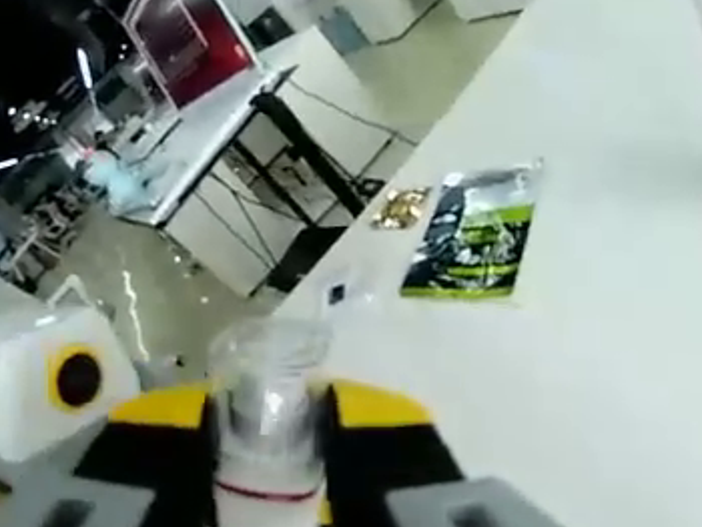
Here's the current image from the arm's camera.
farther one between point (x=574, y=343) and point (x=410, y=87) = point (x=410, y=87)
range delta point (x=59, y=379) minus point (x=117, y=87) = -3371 millimetres
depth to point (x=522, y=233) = 343 millimetres
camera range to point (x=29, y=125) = 3638 millimetres
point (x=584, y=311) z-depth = 266 millimetres
